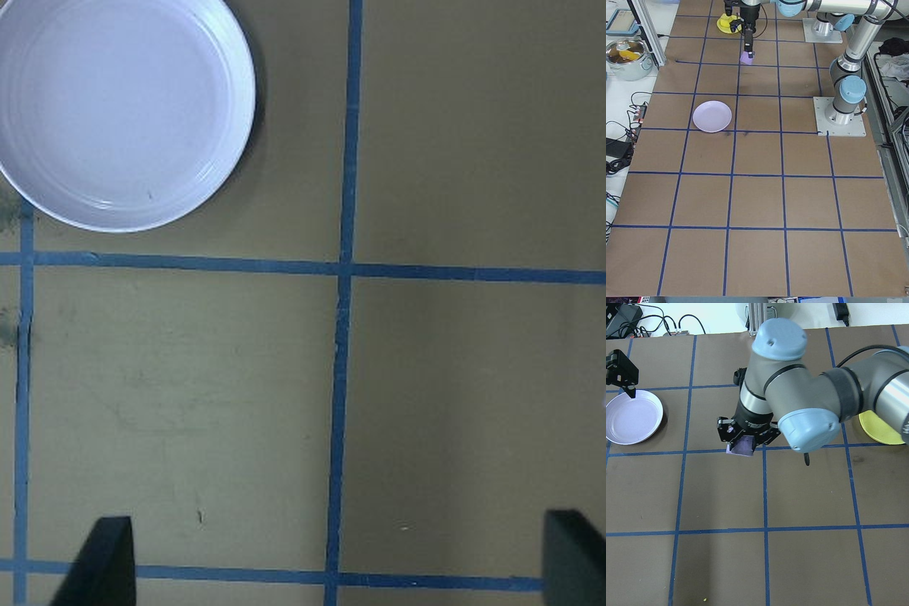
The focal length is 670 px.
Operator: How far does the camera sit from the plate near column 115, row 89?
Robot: The plate near column 115, row 89 has a depth from the camera of 48.7 centimetres.
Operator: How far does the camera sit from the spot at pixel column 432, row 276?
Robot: The spot at pixel column 432, row 276 has a depth from the camera of 50.4 centimetres.
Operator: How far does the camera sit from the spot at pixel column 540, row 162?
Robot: The spot at pixel column 540, row 162 has a depth from the camera of 49.9 centimetres.
